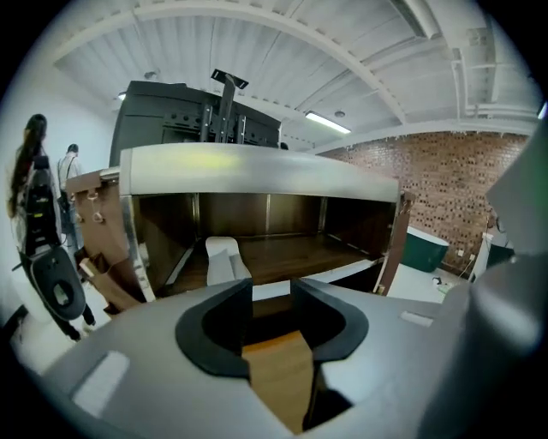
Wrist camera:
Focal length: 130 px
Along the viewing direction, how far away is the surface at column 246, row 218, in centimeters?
Roughly 65.0 cm.
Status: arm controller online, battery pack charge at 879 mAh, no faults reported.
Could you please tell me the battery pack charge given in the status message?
879 mAh
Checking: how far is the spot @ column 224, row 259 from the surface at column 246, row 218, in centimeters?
I'd say 33.6 cm.
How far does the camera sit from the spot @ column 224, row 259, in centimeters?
It's about 33.4 cm away.
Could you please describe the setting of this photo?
It is a large indoor room with a white ribbed ceiling, a strip light and a brown patterned wall on the right.
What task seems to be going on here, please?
The gripper seems to be facing an open compartment with a pale object inside, perhaps to reach in or place something, though the exact task isn't clear.
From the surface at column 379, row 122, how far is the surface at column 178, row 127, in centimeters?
Best guess: 409.2 cm.
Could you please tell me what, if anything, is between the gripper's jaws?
A flat tan or brown surface is visible between the dark jaws, but it isn't clear whether they are holding it.
